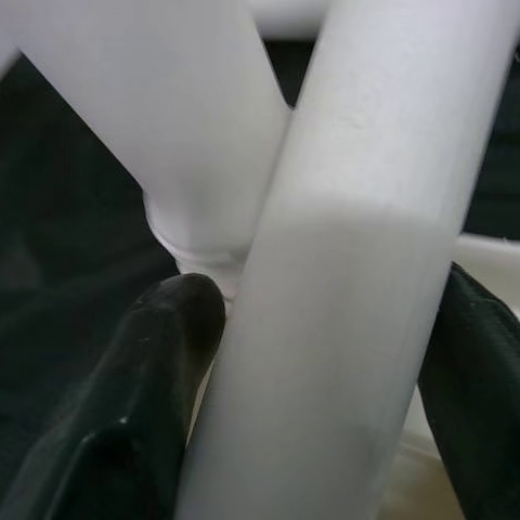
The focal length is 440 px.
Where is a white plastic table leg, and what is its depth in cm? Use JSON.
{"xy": [313, 378], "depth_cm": 6.6}
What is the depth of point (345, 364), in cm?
6.6
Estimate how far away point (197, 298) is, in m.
0.086
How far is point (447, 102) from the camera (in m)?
0.074
